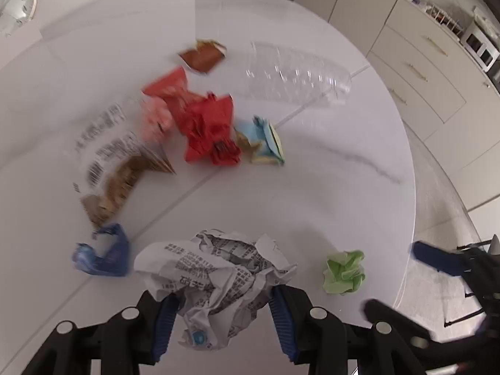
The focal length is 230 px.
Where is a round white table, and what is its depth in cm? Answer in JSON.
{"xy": [337, 185], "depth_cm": 21.4}
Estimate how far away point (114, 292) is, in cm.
16.9
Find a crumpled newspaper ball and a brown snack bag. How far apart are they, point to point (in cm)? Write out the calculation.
Crumpled newspaper ball: at (216, 271), depth ≈ 8.7 cm
Brown snack bag: at (117, 185), depth ≈ 18.0 cm
Gap in the image plane ≈ 10.2 cm
Depth gap = 18.0 - 8.7 = 9.3 cm
Straight-line distance = sqrt(gap in the image plane^2 + depth gap^2) = sqrt(10.2^2 + 9.3^2) = 13.8 cm
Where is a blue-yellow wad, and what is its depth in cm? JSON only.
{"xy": [266, 139], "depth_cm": 19.5}
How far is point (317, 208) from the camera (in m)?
0.20
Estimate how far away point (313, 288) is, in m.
0.18
